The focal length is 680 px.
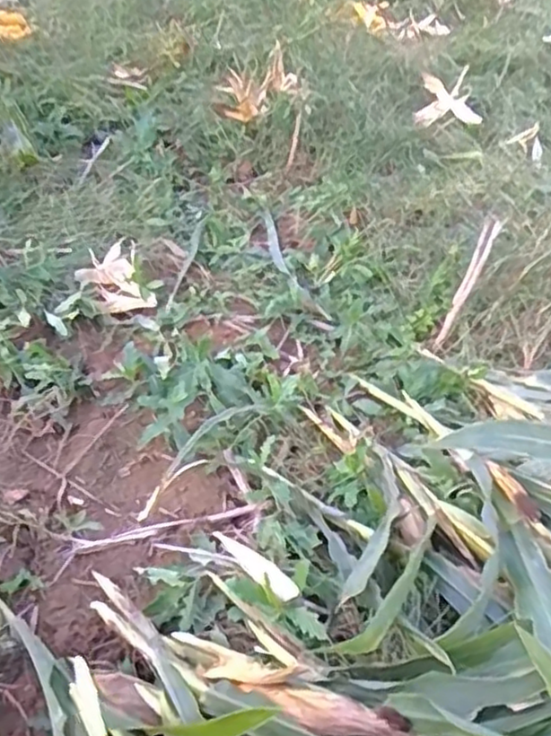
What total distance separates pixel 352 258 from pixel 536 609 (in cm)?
104.6

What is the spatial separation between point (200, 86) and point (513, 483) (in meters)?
1.961

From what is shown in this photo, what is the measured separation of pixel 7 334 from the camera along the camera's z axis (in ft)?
4.588

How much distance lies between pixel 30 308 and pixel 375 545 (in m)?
0.922

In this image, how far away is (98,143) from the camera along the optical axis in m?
2.064

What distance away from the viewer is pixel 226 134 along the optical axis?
7.253ft

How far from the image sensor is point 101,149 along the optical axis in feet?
6.595

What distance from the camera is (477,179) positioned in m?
2.158

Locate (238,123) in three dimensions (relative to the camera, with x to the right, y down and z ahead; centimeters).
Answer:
(-12.1, -78.0, 221.0)

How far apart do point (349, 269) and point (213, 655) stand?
3.630 feet

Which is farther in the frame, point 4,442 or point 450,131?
point 450,131

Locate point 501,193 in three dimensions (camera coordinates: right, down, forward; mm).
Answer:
(658, -509, 2070)

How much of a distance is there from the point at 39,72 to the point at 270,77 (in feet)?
2.474

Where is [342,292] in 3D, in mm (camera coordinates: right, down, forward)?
(168, -192, 1758)

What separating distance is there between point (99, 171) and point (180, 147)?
1.101 ft

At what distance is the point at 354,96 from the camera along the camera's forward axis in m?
2.390

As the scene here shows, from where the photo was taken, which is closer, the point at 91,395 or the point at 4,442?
the point at 4,442

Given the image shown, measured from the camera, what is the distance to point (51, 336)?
147.2cm

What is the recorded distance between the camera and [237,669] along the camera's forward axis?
85.4cm

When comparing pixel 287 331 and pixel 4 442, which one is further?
pixel 287 331

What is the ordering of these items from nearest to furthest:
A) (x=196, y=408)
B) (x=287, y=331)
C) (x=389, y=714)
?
1. (x=389, y=714)
2. (x=196, y=408)
3. (x=287, y=331)

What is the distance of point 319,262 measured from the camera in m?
1.827

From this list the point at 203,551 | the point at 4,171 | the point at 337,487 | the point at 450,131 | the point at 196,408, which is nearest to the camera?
the point at 203,551
